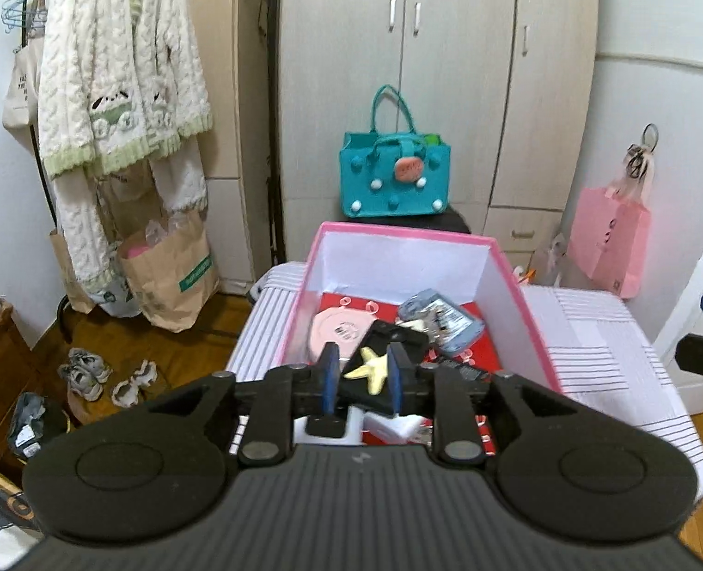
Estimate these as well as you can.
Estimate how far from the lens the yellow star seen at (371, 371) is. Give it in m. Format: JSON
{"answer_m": 0.297}
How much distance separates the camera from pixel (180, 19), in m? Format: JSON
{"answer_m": 0.697}
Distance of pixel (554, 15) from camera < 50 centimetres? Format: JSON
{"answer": false}
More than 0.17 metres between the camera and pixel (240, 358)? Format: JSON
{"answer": true}
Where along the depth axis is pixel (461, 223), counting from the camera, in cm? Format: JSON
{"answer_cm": 100.1}
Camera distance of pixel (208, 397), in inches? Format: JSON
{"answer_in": 3.1}
